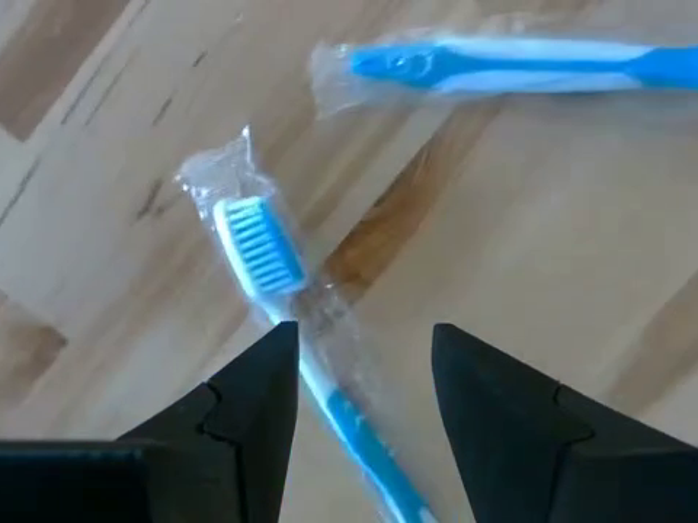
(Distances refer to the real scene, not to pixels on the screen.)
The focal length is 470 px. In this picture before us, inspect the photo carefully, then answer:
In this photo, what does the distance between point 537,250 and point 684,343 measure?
6.2 cm

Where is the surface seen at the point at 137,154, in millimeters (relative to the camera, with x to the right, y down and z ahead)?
(-60, -30, 130)

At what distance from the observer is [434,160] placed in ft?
0.46

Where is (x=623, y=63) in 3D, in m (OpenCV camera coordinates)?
(0.076, -0.055, 0.135)

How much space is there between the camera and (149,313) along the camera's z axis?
5.42 inches

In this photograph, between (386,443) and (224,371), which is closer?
(224,371)

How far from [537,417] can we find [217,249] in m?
0.10

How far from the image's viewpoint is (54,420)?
13.9 cm

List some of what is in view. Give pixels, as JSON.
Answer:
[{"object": "wrapped blue toothbrush", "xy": [285, 314]}]

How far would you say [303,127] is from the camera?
13.4 cm

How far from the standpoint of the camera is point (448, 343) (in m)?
0.09

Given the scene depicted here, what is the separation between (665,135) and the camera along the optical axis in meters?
0.15

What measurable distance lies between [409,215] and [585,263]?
5.9cm

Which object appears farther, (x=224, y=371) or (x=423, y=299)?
(x=423, y=299)

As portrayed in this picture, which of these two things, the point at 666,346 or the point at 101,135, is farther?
the point at 666,346

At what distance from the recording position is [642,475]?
0.150 feet

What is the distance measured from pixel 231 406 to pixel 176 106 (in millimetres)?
96

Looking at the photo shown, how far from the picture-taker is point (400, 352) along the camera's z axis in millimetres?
150
